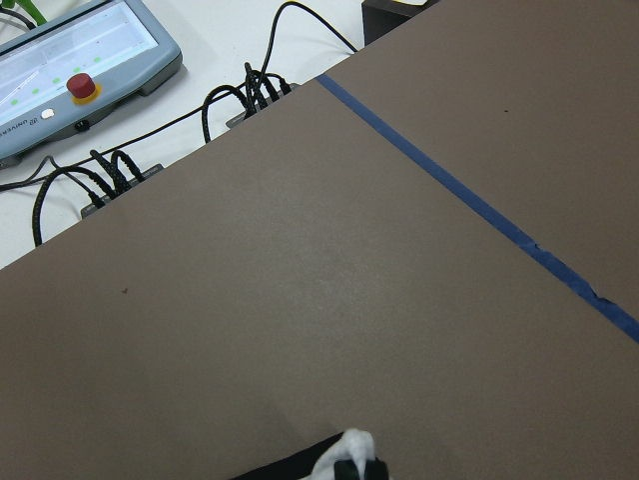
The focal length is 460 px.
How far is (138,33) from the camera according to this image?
60.2 centimetres

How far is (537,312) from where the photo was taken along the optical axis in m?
0.26

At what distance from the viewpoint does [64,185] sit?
0.52 meters

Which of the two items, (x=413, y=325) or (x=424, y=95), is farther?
(x=424, y=95)

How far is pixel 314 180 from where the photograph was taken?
330 mm

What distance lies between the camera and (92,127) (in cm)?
55.8

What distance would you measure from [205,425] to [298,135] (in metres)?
0.21

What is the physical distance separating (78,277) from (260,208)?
13.2 centimetres

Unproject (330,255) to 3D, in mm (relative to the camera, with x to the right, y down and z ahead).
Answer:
(7, 11, 295)

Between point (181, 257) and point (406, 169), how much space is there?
0.17 meters

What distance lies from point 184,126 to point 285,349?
1.187 ft

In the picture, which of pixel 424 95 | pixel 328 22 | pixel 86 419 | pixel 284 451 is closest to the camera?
pixel 284 451

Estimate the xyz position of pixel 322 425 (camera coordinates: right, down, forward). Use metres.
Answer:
(0.001, 0.097, 0.239)

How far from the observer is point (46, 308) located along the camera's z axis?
0.30 meters

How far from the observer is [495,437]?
0.738 ft

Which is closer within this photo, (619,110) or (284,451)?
(284,451)

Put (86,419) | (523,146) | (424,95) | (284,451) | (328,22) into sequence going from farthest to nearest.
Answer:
(328,22) > (424,95) > (523,146) > (86,419) > (284,451)

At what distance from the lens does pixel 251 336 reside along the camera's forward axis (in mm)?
272

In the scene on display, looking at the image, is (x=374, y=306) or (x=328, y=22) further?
(x=328, y=22)

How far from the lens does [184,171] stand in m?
0.35

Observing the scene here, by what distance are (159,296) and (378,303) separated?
0.14 meters

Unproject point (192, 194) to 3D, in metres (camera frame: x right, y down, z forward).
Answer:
(-0.095, -0.032, 0.340)

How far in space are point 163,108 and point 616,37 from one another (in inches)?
18.48
